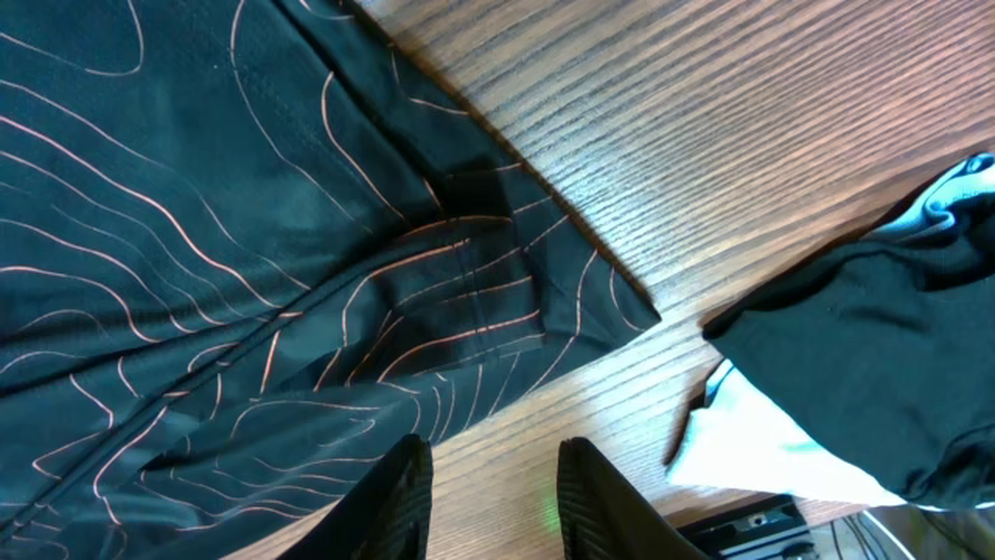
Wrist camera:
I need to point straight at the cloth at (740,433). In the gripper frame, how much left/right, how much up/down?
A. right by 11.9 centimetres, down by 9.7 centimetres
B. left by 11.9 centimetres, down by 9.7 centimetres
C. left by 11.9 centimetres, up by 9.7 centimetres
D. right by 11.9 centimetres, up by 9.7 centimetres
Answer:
A.
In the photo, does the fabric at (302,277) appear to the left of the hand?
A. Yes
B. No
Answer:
A.
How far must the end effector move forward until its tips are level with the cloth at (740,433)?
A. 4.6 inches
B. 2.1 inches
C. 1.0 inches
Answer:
A.
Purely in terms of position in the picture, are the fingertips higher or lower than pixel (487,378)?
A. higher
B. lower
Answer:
B.
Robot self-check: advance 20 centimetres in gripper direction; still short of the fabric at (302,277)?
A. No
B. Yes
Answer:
A.
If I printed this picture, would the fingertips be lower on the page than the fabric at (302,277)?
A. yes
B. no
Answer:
A.
